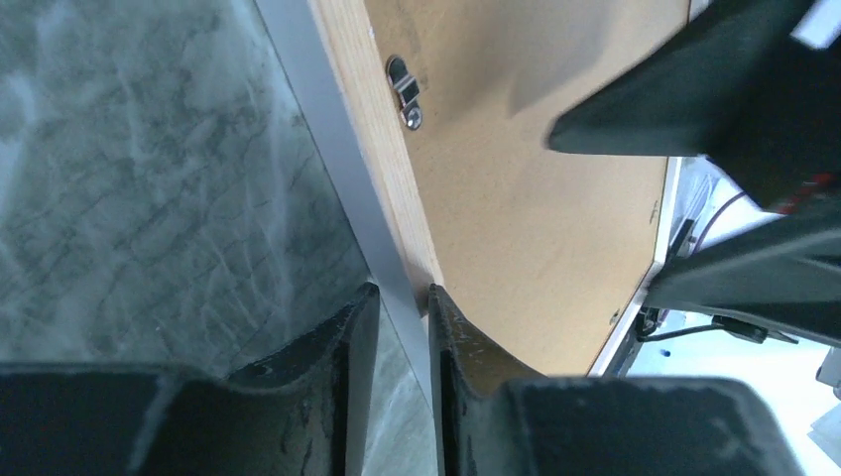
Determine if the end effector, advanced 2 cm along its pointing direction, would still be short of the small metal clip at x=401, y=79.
yes
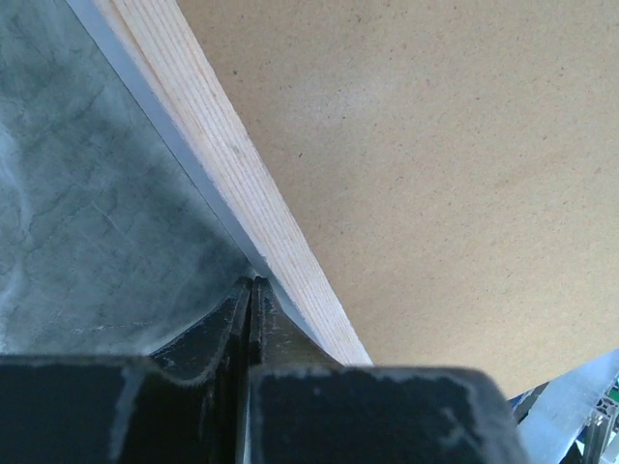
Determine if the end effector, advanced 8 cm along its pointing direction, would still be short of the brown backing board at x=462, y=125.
no
